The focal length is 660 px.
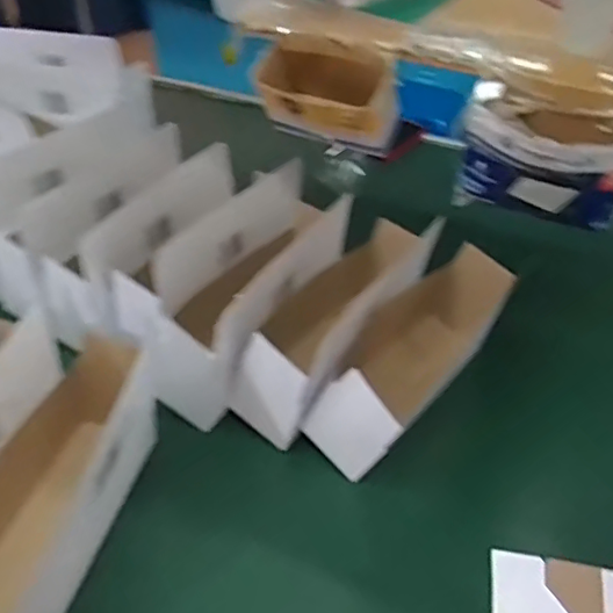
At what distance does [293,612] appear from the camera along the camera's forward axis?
70.4 centimetres

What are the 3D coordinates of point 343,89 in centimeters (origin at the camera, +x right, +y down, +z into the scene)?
(4.4, -26.0, 77.3)

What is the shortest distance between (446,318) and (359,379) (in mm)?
310

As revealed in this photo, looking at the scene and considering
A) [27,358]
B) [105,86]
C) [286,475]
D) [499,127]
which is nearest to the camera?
[499,127]

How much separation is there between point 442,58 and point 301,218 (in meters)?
0.386

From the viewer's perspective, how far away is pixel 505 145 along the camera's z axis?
635mm

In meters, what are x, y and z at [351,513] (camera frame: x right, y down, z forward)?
(0.052, 0.235, 0.760)

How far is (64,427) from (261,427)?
0.219 metres

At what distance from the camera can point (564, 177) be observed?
25.22 inches

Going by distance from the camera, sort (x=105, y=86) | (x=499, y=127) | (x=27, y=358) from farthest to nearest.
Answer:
(x=105, y=86), (x=27, y=358), (x=499, y=127)

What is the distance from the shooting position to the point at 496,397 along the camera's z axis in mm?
996

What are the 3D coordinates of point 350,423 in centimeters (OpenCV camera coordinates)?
(4.8, 12.6, 71.9)

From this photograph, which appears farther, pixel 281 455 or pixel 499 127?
pixel 281 455

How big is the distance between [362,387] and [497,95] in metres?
0.328

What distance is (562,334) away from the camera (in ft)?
3.205

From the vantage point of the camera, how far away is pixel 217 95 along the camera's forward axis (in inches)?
64.23

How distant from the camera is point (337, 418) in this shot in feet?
2.409

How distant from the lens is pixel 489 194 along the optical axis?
0.724m

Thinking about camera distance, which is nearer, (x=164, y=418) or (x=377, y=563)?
(x=377, y=563)

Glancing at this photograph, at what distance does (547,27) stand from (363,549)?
0.626 metres

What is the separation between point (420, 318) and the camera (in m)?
0.934

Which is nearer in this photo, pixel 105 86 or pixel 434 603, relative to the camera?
pixel 434 603

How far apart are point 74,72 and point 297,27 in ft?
2.204
